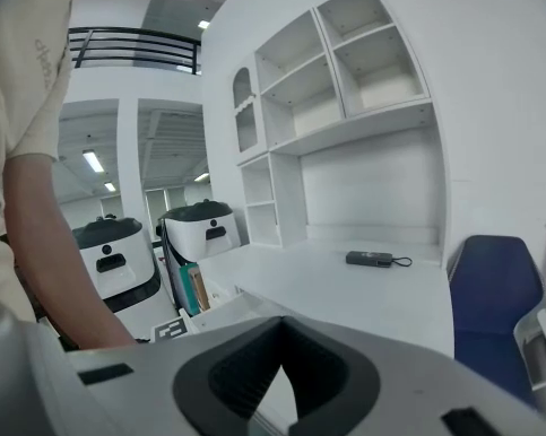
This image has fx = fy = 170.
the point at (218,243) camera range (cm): 126
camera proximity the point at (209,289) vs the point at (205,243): point at (209,289)
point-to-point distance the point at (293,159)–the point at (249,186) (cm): 33
